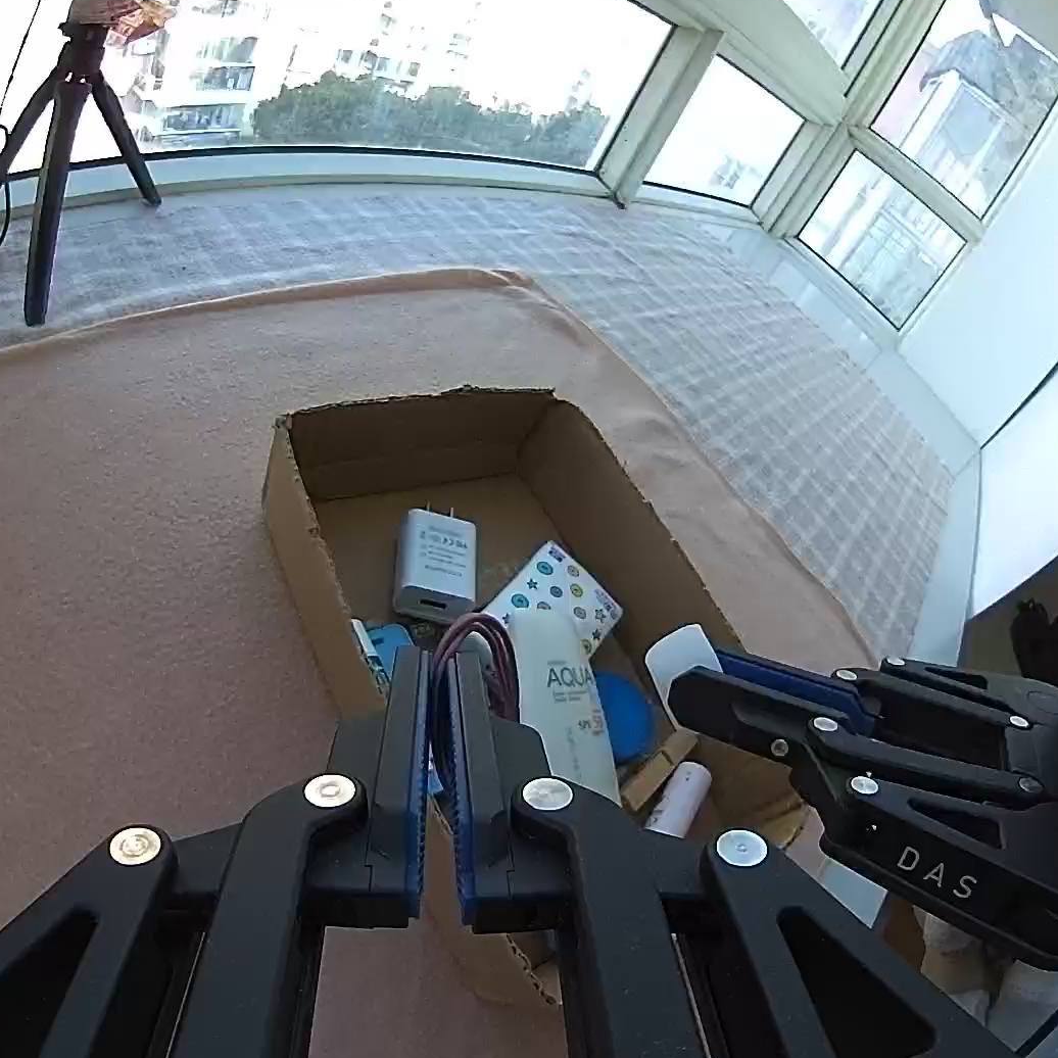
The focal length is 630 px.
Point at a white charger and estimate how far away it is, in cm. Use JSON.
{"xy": [435, 581], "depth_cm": 27.6}
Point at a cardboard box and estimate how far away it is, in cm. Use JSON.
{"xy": [515, 462], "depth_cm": 37.4}
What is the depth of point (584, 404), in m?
0.464
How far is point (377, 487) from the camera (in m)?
0.331
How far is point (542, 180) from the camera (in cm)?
77.5
